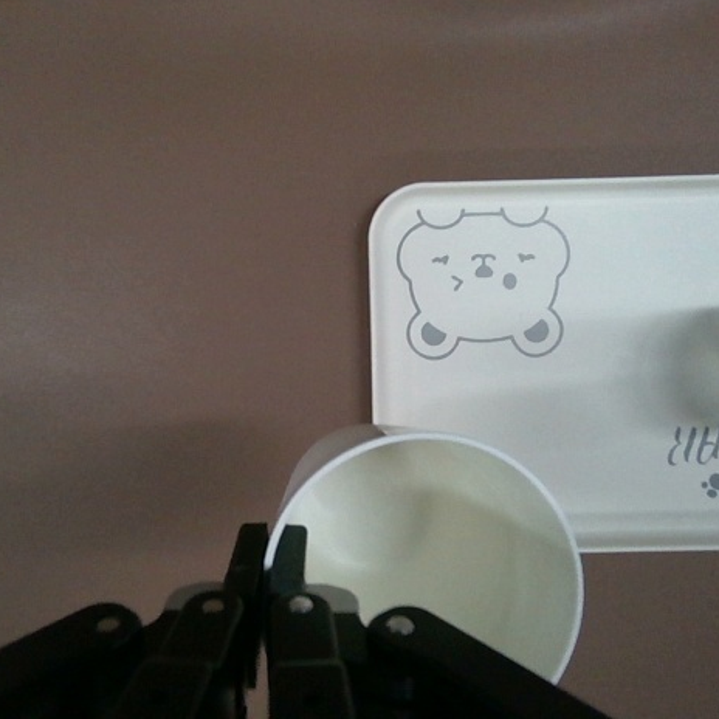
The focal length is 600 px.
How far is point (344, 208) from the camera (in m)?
0.364
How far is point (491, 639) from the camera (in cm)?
17.7
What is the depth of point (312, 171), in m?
0.364
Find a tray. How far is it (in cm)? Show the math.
Location: (557, 316)
Endpoints: (583, 180), (589, 551)
Span in pixels = √((589 − 583)² + (551 − 180)²) = 371 px
Real span ≈ 22.1 cm
Distance = focal length × real span / span in pixels = 600 × 22.1 / 371 = 35.7 cm
